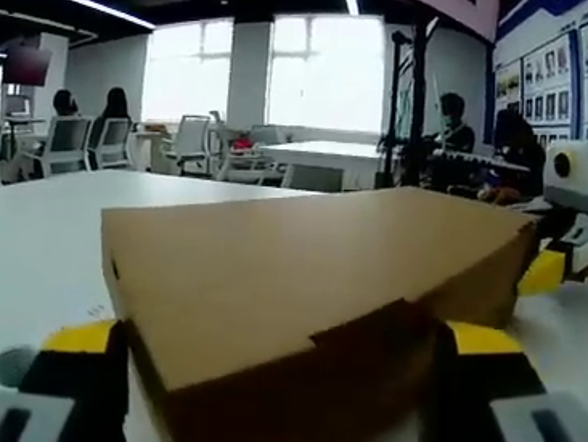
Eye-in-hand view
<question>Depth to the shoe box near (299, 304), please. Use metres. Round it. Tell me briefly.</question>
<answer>Approximately 0.1 m.</answer>
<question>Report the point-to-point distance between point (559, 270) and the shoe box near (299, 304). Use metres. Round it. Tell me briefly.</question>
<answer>0.2 m or so.</answer>
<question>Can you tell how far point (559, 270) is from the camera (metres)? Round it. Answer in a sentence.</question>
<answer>Point (559, 270) sits about 0.2 m away.</answer>
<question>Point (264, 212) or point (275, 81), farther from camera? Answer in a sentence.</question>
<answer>Point (275, 81) is more distant.</answer>
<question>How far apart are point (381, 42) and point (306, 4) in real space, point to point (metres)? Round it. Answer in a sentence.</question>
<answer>They're about 1.3 m apart.</answer>
